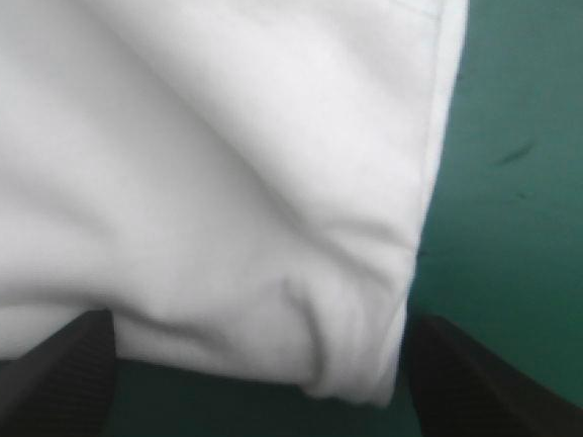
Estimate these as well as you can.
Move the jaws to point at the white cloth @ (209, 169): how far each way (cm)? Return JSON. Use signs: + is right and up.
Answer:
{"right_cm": -1.3, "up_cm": 4.3}
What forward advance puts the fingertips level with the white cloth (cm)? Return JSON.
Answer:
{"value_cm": 0.9}
